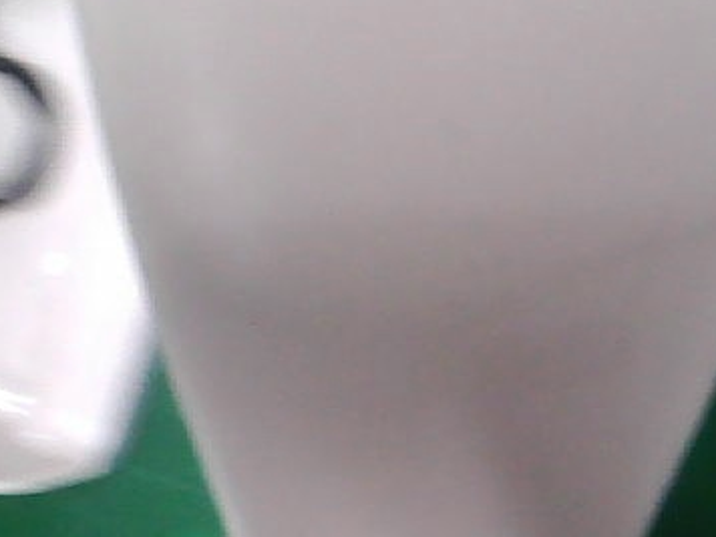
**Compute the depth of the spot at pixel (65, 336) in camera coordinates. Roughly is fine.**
Its depth is about 28 cm.

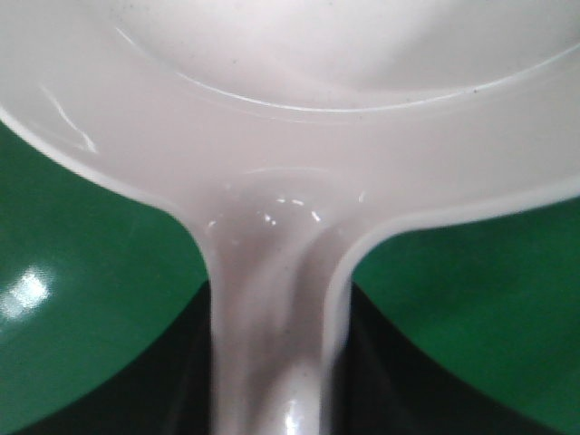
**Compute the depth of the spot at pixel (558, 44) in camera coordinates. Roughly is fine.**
Its depth is about 11 cm.

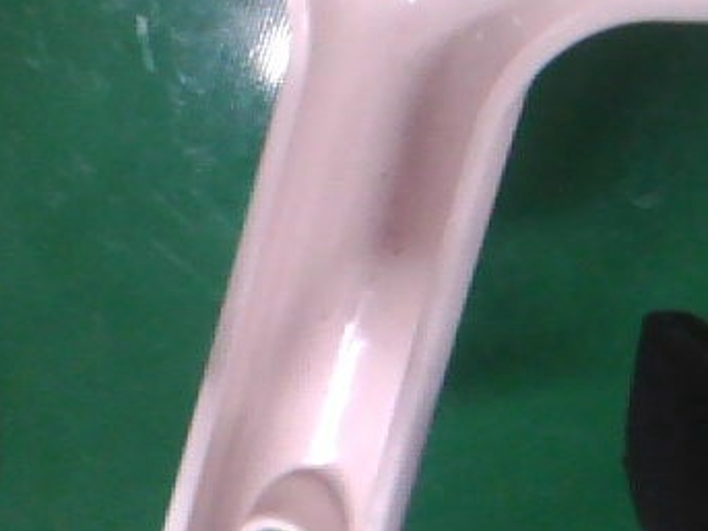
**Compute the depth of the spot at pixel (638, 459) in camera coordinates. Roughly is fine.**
Its depth is about 13 cm.

